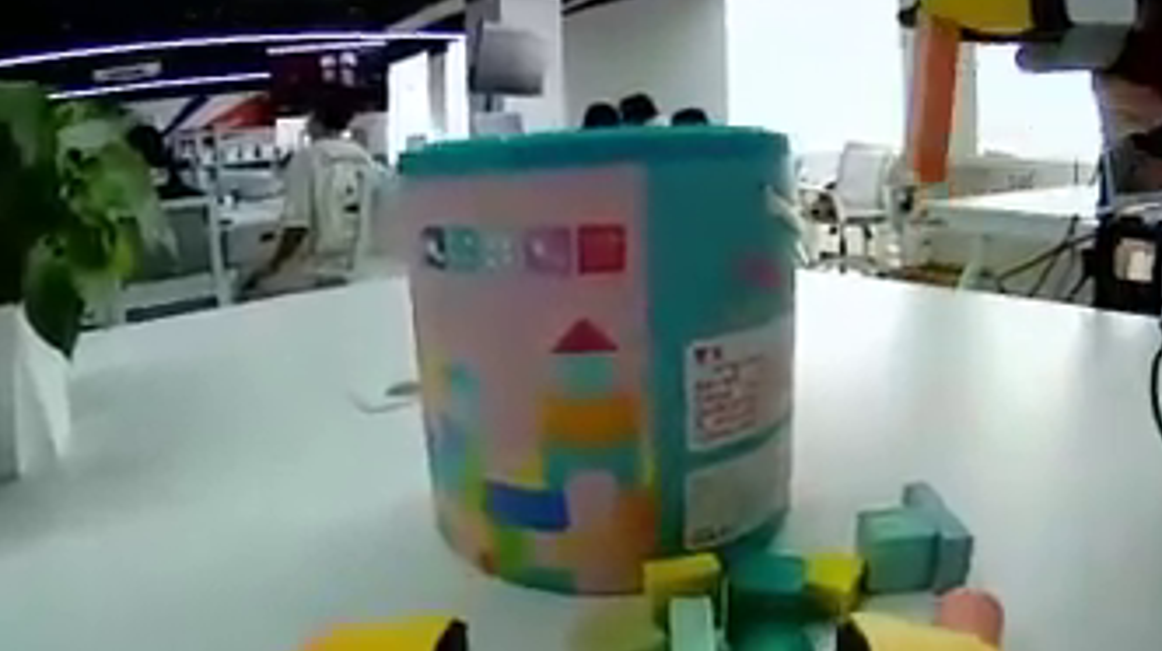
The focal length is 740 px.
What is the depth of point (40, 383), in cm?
43.1
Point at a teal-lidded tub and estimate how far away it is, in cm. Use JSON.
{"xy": [603, 274], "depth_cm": 28.8}
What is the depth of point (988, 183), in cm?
445.8
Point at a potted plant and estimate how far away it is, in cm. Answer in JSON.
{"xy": [19, 243], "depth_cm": 37.0}
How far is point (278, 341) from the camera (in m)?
0.811
